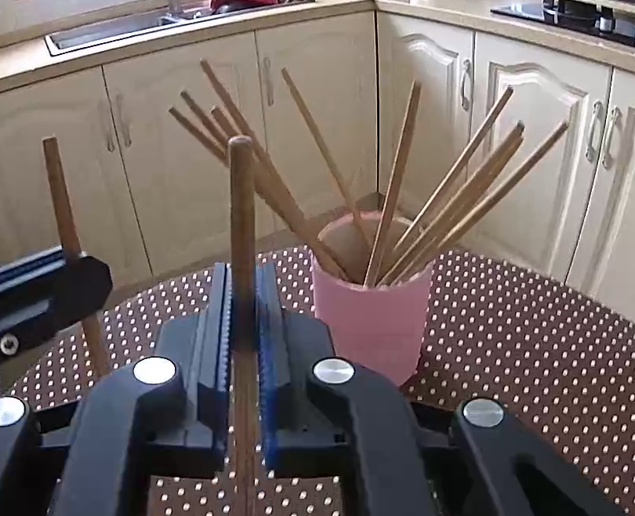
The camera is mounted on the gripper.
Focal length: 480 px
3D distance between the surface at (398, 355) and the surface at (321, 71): 1209 mm.
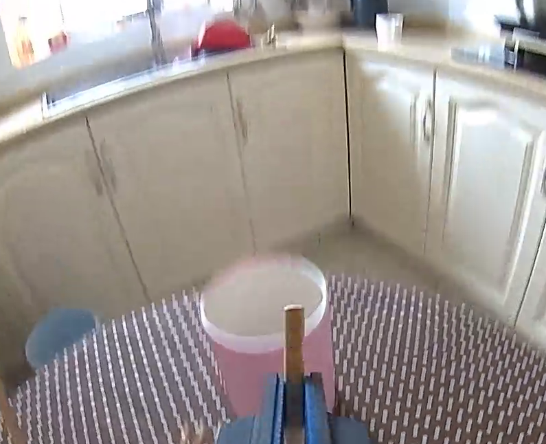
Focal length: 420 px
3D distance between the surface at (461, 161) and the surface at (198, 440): 1052 mm.
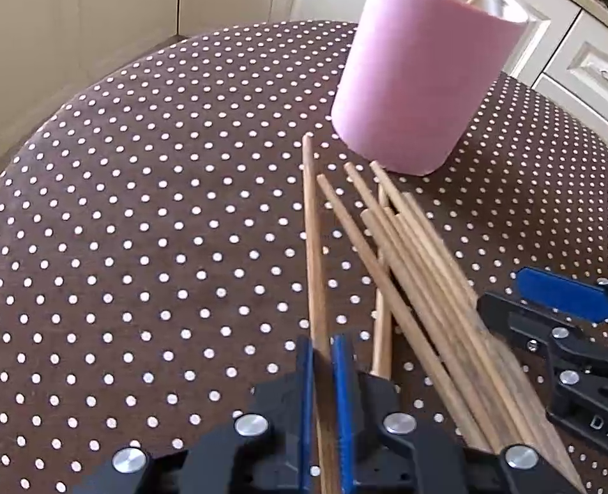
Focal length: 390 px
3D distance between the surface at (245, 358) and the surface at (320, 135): 131 mm.
